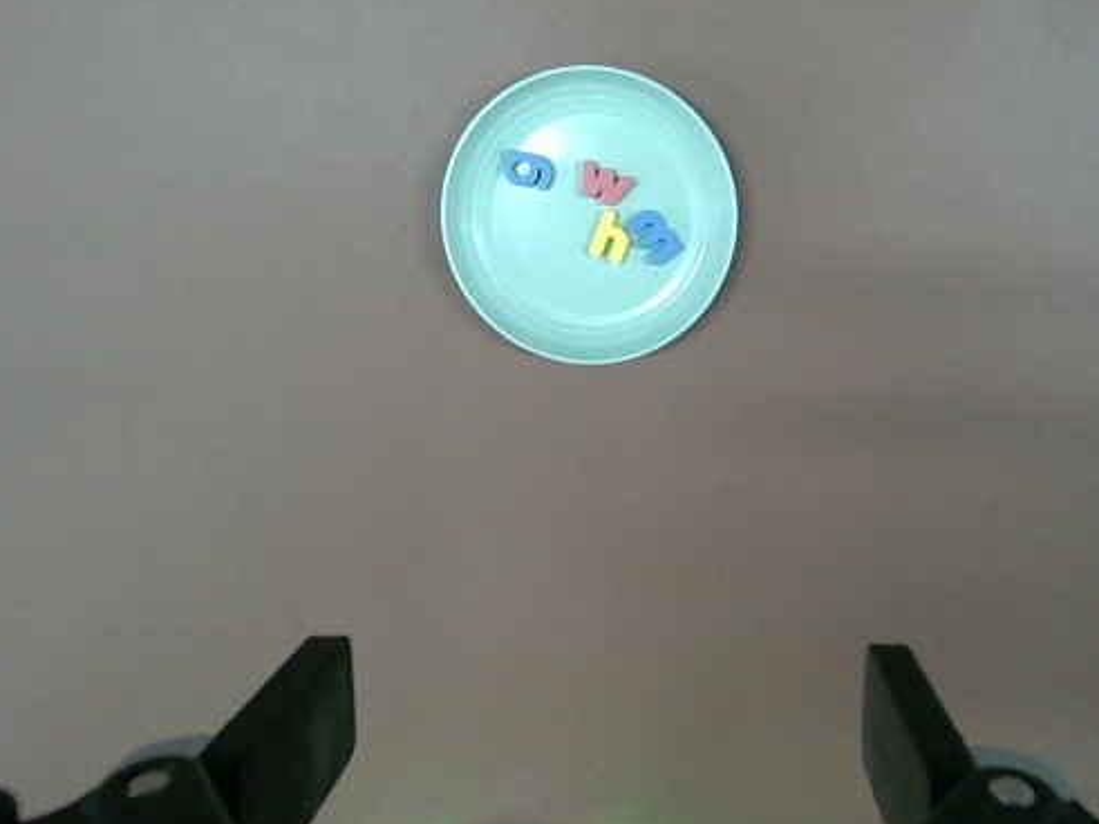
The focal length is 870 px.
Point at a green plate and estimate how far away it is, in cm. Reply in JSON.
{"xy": [520, 216], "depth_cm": 60.3}
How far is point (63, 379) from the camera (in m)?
0.620
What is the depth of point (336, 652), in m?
0.144
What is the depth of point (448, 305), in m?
0.619
